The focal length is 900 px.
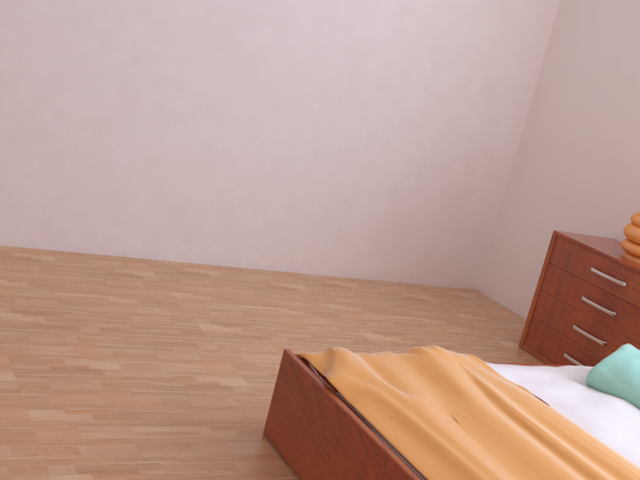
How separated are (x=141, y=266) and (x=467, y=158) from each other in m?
1.98

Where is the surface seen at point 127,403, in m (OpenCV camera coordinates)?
(-0.61, 0.52, 2.88)

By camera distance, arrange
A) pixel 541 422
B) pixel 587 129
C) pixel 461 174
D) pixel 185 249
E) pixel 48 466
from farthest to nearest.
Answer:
pixel 461 174 > pixel 587 129 > pixel 185 249 > pixel 541 422 > pixel 48 466

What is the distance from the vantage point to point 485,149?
5.17 meters

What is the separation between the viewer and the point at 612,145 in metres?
4.65

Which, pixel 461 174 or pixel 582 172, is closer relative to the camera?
pixel 582 172

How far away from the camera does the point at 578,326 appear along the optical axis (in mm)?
4194

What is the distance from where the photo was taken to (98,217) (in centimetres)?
425

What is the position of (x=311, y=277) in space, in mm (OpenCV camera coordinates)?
(-46, 203, 4828)

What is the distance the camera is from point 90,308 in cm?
361

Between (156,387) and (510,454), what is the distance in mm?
1242

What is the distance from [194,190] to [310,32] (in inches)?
38.3

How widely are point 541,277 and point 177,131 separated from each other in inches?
75.3

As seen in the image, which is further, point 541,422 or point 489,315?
point 489,315

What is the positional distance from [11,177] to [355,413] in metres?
2.23

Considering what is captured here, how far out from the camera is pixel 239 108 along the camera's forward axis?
440 centimetres

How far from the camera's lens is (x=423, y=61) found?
4.79m

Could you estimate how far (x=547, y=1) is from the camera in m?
5.04

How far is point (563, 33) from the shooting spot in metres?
5.03

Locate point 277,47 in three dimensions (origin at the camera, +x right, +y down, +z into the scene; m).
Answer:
(-0.21, -0.95, 4.39)

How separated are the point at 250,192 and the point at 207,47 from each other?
0.78 metres

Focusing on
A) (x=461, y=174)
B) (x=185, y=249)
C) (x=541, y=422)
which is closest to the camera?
(x=541, y=422)

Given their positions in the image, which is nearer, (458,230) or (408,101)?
(408,101)
